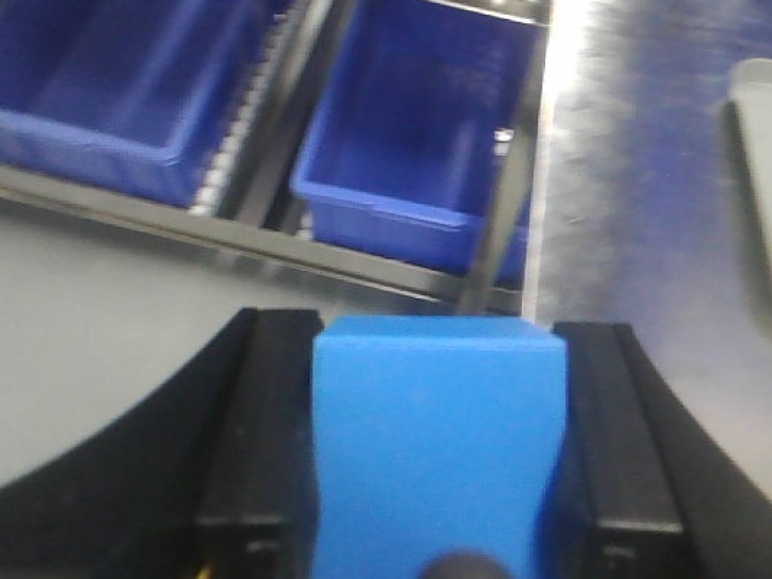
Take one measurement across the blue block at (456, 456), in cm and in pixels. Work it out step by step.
Actual size ≈ 3.1 cm
Opposite edges: (316, 454), (556, 458)
Apparent size = √((556 − 316)² + (458 − 454)²) = 240 px
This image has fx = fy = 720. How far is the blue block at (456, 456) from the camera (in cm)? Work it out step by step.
Distance = focal length × actual size / apparent size = 720 × 3.1 / 240 = 9.3 cm
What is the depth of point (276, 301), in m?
1.17
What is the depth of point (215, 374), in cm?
9.4
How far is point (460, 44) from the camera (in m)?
1.13
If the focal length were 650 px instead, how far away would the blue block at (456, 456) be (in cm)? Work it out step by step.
Distance = focal length × actual size / apparent size = 650 × 3.1 / 240 = 8.4 cm
